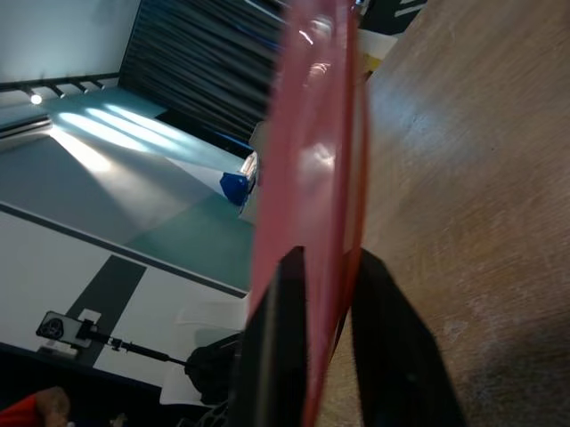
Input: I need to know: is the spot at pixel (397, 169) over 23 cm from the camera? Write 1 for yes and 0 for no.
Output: 1
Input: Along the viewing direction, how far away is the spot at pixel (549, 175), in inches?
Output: 8.2 in
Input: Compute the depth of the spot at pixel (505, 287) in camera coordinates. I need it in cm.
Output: 20.3 cm
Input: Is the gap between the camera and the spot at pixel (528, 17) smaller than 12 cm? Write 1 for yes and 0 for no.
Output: 0
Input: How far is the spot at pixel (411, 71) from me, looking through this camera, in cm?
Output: 47.5 cm
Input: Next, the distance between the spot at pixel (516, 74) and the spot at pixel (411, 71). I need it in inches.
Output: 8.5 in
